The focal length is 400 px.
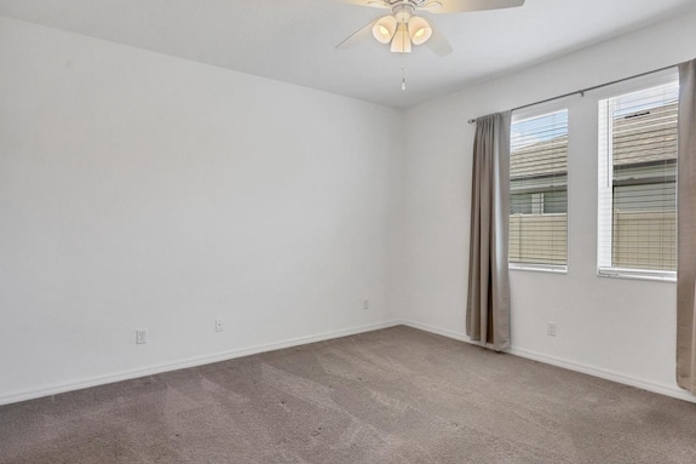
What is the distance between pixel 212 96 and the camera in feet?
12.0

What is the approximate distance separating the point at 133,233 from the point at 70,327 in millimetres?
825

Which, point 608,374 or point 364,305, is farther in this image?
point 364,305

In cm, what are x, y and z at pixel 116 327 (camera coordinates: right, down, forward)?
(-184, 76, 320)

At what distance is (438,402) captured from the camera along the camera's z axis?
2.78 meters

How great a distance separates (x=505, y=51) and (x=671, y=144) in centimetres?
143

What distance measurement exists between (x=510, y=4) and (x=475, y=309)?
9.31 feet

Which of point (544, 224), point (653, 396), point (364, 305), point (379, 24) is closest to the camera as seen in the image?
point (379, 24)

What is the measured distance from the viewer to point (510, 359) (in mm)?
3684

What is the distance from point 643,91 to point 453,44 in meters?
1.49

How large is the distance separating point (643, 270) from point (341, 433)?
2.55 metres

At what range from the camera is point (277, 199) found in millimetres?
4078

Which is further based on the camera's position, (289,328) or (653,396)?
(289,328)

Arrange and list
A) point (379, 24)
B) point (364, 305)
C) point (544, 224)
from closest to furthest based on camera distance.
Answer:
1. point (379, 24)
2. point (544, 224)
3. point (364, 305)

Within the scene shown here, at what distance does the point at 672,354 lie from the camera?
9.30 ft

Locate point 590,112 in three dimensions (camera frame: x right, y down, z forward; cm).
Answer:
(201, -99, 330)

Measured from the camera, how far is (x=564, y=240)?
3.51m

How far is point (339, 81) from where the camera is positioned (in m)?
4.09

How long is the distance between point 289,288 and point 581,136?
9.95 ft

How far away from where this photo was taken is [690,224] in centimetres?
269

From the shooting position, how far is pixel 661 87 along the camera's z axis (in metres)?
2.97

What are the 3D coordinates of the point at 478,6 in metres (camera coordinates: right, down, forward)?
(0.68, -1.17, 2.09)

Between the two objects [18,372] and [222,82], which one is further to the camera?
[222,82]
